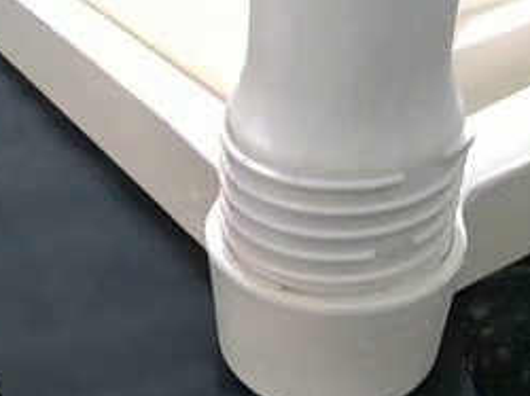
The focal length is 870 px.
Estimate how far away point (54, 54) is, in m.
0.286
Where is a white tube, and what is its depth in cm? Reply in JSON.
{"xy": [333, 234], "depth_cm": 15.6}
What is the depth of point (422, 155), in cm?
15.0
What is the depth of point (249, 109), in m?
0.154
